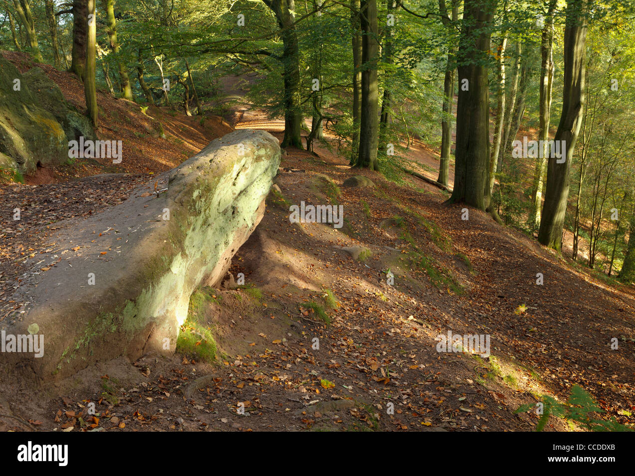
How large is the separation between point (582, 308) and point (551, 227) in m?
5.48

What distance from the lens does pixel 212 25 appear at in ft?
63.3

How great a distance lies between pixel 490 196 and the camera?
16.2m

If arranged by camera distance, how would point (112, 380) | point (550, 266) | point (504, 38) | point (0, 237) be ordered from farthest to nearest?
point (504, 38), point (550, 266), point (0, 237), point (112, 380)

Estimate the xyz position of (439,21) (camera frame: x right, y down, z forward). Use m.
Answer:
(4.13, -7.36, 14.74)

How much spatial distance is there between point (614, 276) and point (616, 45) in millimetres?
9939

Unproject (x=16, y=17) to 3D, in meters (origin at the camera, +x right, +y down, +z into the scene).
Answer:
(-17.63, -12.90, 25.29)

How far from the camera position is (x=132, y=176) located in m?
8.88

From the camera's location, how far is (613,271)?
23.0 metres

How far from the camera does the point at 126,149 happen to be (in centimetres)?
1539

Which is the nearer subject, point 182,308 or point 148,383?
point 148,383

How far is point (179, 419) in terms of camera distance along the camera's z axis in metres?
4.35

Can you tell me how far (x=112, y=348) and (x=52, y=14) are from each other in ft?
81.5

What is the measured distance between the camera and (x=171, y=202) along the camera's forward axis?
6166 millimetres

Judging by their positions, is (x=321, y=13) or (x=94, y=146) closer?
(x=94, y=146)

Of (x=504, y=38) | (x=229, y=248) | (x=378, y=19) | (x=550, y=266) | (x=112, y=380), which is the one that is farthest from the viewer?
(x=378, y=19)

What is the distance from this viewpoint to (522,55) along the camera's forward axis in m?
17.0

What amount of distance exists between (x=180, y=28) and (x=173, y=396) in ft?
72.4

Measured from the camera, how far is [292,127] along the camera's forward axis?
21.7 metres

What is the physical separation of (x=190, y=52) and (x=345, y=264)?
10.7 metres

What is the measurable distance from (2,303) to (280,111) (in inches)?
668

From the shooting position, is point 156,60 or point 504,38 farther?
point 156,60

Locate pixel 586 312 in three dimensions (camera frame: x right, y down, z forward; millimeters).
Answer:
(6435, 1781, 10387)
